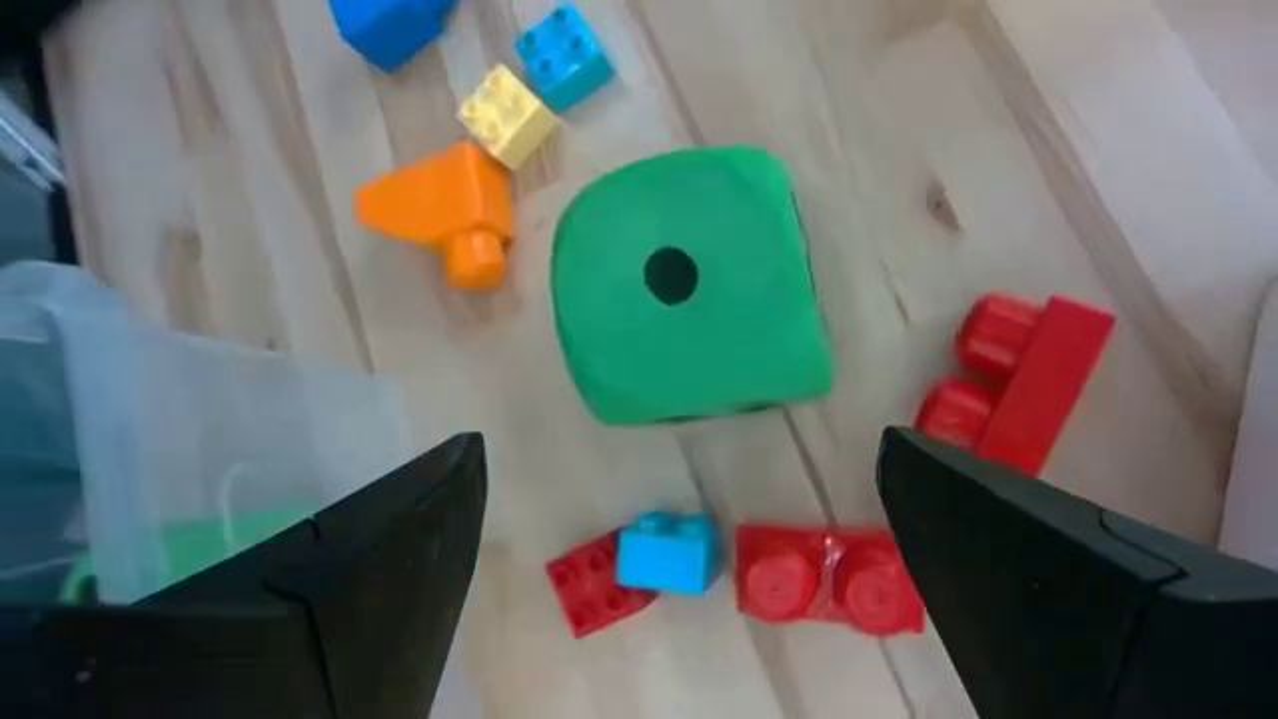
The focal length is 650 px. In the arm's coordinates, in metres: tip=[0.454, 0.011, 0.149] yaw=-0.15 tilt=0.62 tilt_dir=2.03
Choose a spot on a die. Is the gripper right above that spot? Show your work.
Die: at (689, 300)
Spot straight below the gripper: (814, 456)
Error right in the picture ≈ -0.024 m
Error up in the picture ≈ 0.045 m
Picture right, in the arm's axes = (cos(yaw), sin(yaw)) = (cos(-0.15), sin(-0.15)) = (0.989, -0.149)
Picture up, in the arm's axes = (-sin(yaw), cos(yaw)) = (0.149, 0.989)
Move = error right * picture right + error up * picture up = -0.024 * (0.989, -0.149) + 0.045 * (0.149, 0.989) = (-0.017, 0.048) m
Target = tip + move = (0.454, 0.011) + (-0.017, 0.048) = (0.437, 0.059) m
Distance to move = sqrt((-0.017)^2 + 0.048^2) = 0.051 m
Lined up (within 0.02 m)? 0.051 >= 0.02, so no
